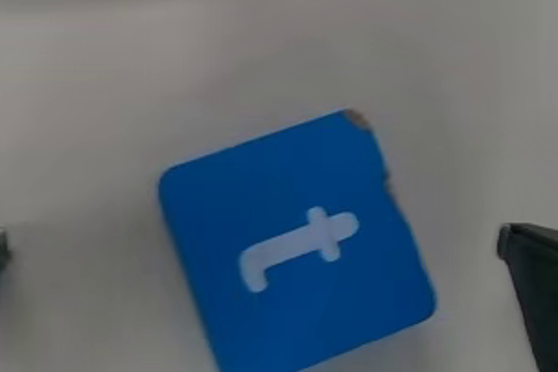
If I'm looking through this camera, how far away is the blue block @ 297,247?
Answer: 9.2cm
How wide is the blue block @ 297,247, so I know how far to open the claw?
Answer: 2.9cm
